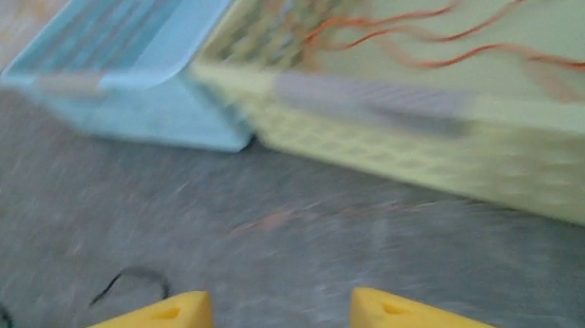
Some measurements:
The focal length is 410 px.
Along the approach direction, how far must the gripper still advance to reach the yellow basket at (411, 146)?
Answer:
94 mm from the fingertips.
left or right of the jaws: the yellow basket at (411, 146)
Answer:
I'm going with right.
